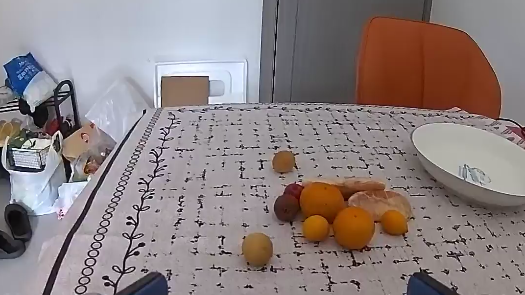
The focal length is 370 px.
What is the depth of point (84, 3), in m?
1.435
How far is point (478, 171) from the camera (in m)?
0.467
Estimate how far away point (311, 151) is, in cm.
48.1
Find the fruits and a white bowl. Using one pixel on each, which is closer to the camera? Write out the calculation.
Fruits: pixel (332, 210), depth ~ 34.3 cm
White bowl: pixel (440, 136), depth ~ 50.6 cm
Depths: 34.3 < 50.6
Closer to the camera: fruits
